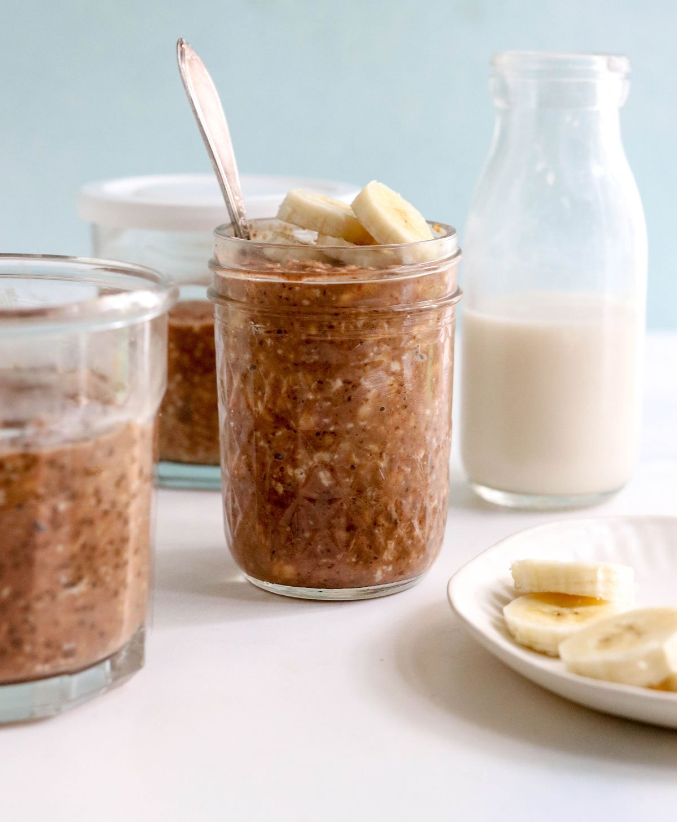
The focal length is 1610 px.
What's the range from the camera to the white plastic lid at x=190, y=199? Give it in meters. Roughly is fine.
around 0.54 m
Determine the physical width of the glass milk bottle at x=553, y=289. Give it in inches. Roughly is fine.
around 2 in
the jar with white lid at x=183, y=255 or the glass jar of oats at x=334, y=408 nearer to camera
the glass jar of oats
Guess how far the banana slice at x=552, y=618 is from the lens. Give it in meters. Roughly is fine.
around 0.40 m
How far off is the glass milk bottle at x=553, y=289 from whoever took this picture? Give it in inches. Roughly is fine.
around 20 in
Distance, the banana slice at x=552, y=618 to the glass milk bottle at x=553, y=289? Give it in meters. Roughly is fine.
around 0.14 m
